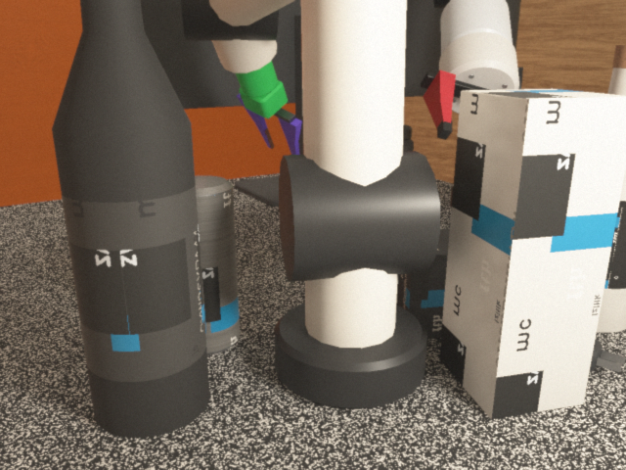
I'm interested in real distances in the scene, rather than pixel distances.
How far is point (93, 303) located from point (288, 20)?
0.66 metres

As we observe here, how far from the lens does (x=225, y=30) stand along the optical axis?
547mm

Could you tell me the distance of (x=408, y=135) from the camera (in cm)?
69.6

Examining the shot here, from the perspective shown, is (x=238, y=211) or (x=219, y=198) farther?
(x=238, y=211)

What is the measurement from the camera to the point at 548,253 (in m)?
0.33

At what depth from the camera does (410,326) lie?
405 mm

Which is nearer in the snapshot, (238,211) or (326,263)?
(326,263)

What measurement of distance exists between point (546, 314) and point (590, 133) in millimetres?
111

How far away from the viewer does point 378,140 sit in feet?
1.11

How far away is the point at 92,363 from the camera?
1.099ft

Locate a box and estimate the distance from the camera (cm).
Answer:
[530, 243], 32.2 cm

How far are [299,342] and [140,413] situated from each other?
112 millimetres

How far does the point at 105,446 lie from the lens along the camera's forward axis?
333 mm

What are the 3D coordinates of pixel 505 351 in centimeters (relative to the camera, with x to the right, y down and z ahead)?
(11.9, 7.2, 34.2)

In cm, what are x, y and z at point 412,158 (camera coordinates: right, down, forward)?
(6.5, -5.0, 36.2)

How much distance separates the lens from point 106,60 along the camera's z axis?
286 millimetres

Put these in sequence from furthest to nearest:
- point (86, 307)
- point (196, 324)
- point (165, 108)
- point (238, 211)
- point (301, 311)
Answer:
point (238, 211)
point (301, 311)
point (196, 324)
point (86, 307)
point (165, 108)

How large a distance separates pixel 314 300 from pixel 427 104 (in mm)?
240
